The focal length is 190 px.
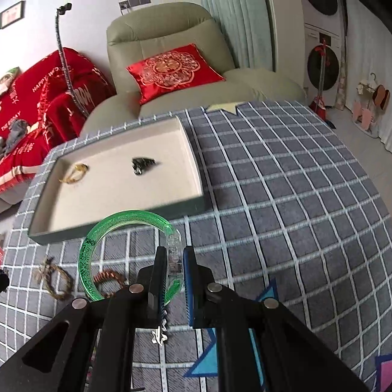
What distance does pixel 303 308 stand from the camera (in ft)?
0.483

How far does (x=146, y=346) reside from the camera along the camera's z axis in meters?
0.141

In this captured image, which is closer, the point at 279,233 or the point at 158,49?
the point at 279,233

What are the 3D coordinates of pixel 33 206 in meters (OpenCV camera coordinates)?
(-0.352, 0.017, 0.290)

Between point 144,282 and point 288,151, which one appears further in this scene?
point 288,151

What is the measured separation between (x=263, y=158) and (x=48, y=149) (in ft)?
3.186

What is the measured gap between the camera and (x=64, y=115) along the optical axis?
0.672 m

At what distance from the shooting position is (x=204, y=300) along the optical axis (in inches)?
2.68

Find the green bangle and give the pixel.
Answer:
[124,220]

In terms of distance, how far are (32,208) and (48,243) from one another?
135mm

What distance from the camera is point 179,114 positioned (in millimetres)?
414

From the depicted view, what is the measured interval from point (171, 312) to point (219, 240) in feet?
0.323

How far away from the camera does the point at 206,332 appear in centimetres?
14.9

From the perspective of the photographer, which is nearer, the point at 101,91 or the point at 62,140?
the point at 62,140

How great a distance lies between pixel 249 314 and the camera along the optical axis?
0.201ft

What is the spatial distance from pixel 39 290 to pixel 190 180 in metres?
0.296

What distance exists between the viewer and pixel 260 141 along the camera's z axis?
315 millimetres

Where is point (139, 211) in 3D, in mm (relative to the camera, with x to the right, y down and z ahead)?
(-42, 11, 135)
